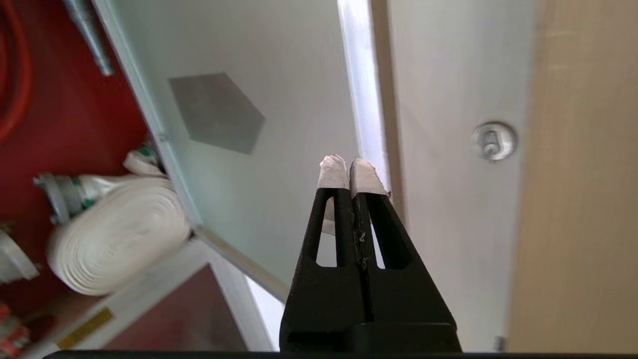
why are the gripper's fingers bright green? they're not green, they're black with whitish tips
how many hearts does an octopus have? three hearts
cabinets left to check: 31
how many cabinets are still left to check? there are 31 cabinets left to check.
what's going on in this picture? a black gripper with pale tips is in front of a glass panel, with a red compartment holding a rolled white hose on the left and a pale surface with a round metal lock on the right.
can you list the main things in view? rolled hose, red cabinet interior, glass panel, round metal lock, black gripper
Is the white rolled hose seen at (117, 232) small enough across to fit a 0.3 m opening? yes
